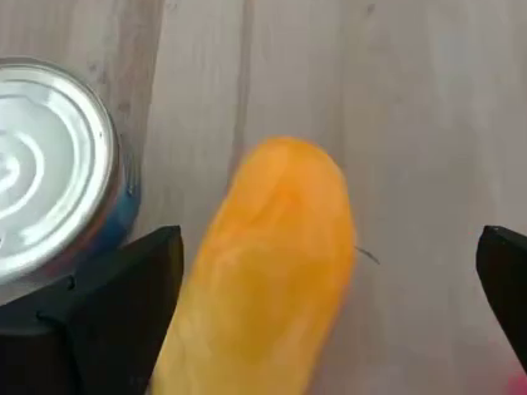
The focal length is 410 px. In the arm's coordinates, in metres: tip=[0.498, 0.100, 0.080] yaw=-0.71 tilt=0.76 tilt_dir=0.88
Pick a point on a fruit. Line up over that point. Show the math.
Fruit: pixel (267, 256)
Where the gripper would land: (320, 262)
Offset right in the image ≈ -0.018 m
Offset up in the image ≈ 0.001 m
Image right, in the arm's axes = (cos(yaw), sin(yaw)) = (cos(-0.71), sin(-0.71)) = (0.758, -0.652)
Image up, in the arm's axes = (-sin(yaw), cos(yaw)) = (0.652, 0.758)
Move = offset right × image right + offset up × image up = -0.018 × (0.758, -0.652) + 0.001 × (0.652, 0.758) = (-0.013, 0.012) m
New position = tip + move = (0.498, 0.100) + (-0.013, 0.012) = (0.485, 0.112) m
Distance to move = √((-0.013)² + 0.012²) = 0.018 m
Lined up before moving (within 0.02 m)? 0.018 < 0.02, so yes
